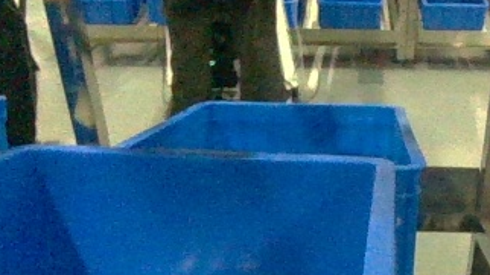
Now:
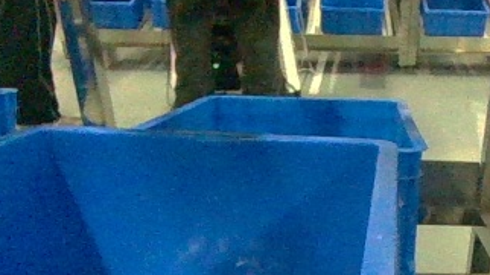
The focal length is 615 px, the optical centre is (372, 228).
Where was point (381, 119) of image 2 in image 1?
[379, 126]
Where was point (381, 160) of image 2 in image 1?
[378, 180]
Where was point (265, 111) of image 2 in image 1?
[261, 119]
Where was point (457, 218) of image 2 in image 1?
[456, 224]
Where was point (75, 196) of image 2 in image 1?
[63, 217]
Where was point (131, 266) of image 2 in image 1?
out of view
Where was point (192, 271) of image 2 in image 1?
out of view
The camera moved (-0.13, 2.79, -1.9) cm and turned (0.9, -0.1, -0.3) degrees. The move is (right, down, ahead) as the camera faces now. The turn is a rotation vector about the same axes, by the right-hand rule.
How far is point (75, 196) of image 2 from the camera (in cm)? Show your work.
Match in image 1: (63, 217)
Lens distortion: small
Corrected for the turn = (63, 217) rotated by (-0.9, 0.1, 0.3) degrees = (64, 225)
Parallax in y = 225 - 196 = 29 px
Pixels from centre = 225 - 228 = -3 px
Depth = (focal length · move down - pixels from centre · move ahead) / parallax = (615 · 2.79 - (-3) · (-1.9)) / 29 = (1715.85 - 5.7) / 29 = 1710.15 / 29 = 59.0 cm
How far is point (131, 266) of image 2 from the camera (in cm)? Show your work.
Match in image 1: out of view, so can't triangulate
Depth by eye ≈ 62.5 cm
